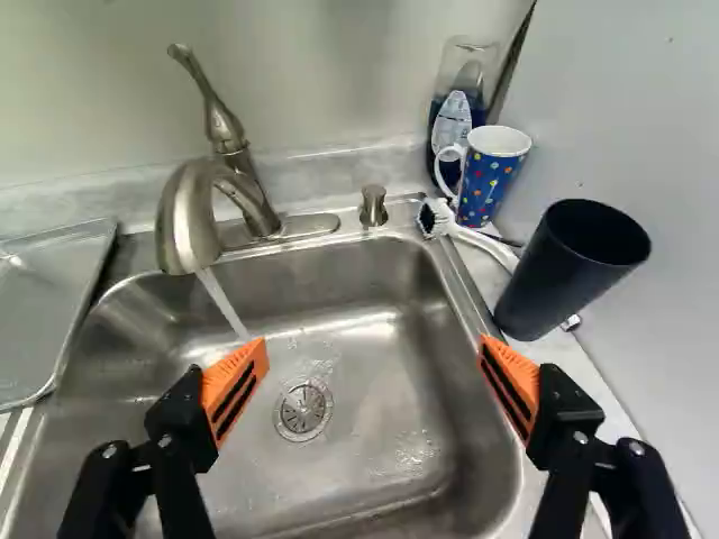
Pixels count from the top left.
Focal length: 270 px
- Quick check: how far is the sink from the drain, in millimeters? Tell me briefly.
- The distance is about 208 mm.
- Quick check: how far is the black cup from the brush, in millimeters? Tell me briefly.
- The distance is about 237 mm.
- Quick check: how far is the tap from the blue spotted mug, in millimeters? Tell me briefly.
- The distance is about 382 mm.
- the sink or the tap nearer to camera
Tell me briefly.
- The nearer one is the tap.
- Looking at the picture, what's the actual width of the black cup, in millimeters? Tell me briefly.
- I'd estimate 87 mm.
